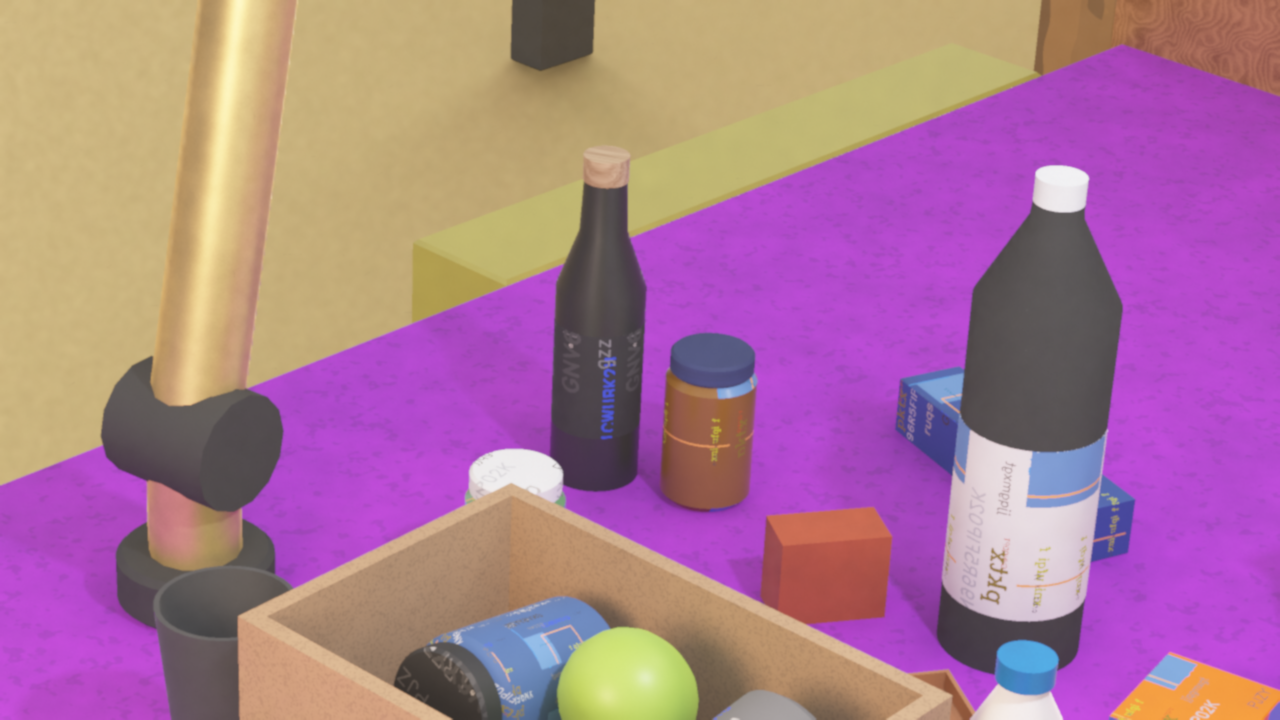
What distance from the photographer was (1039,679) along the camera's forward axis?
144.2 centimetres

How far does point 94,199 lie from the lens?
446.2 centimetres

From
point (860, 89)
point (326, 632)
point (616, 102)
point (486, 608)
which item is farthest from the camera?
point (616, 102)

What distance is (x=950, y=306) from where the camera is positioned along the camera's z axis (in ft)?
7.389

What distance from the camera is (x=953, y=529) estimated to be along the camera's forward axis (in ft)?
5.825

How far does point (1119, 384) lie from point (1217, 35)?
0.673 meters

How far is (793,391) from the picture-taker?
211.2 centimetres

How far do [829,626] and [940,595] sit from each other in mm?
72

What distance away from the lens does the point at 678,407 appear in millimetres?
1918

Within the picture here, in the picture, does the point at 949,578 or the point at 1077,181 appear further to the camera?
the point at 949,578

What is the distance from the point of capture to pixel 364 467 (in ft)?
6.507

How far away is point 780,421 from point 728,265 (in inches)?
10.26

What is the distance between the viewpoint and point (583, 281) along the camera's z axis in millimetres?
1907

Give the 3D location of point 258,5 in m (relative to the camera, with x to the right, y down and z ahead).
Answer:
(-0.217, -0.201, 1.674)

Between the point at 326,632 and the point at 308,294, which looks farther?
the point at 308,294

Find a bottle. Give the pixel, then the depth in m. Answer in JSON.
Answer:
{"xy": [599, 336], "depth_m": 1.916}

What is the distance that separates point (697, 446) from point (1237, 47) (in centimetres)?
99.2

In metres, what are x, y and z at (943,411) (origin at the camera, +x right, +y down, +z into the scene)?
(0.206, 0.035, 2.005)
